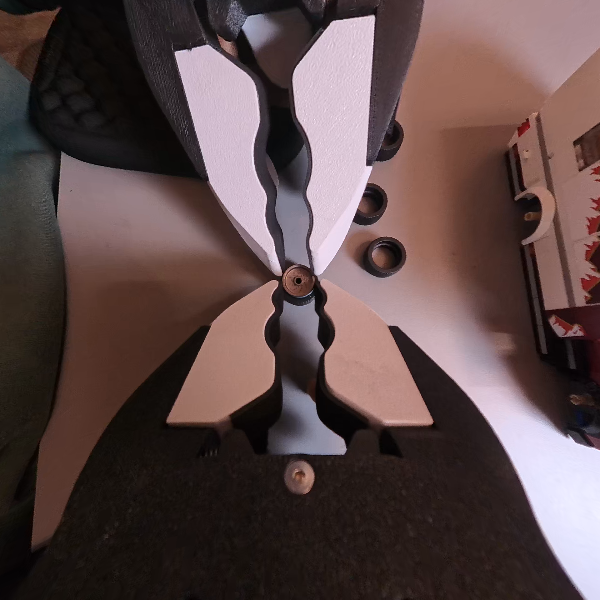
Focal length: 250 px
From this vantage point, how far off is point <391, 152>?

16.0 cm

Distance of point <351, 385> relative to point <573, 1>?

31.6 cm

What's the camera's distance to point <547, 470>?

13.9 cm

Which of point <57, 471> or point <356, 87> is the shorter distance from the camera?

point <356, 87>

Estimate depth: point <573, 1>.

17.9 cm

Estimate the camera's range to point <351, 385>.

7.2 cm

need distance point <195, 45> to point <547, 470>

25.5 cm

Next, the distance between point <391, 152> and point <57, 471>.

27.8 cm

